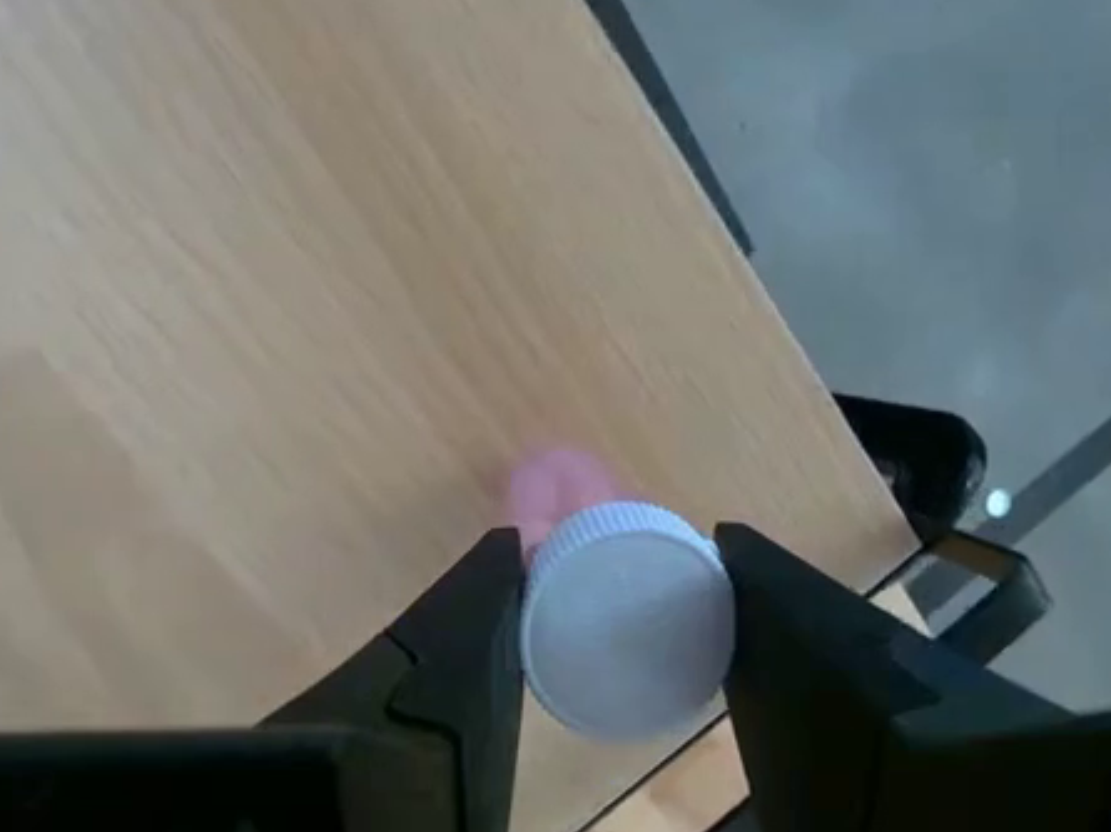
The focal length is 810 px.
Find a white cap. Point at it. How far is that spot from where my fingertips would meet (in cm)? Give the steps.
Where the fingertips would meet: pixel (625, 558), depth ≈ 10.9 cm
White cap: pixel (626, 619), depth ≈ 9.1 cm
Ahead = object depth − fingertip depth = 9.1 − 10.9 = -1.8 cm
Right of the fingertips ≈ -0.2 cm
Down from the fingertips ≈ 0.4 cm
Straight-line distance = √(ahead² + right² + down²) = √((-1.8)² + (-0.2)² + 0.4²) = 1.9 cm
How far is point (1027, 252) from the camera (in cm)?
130.7
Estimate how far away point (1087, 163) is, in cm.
131.6
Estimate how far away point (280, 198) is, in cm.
14.4
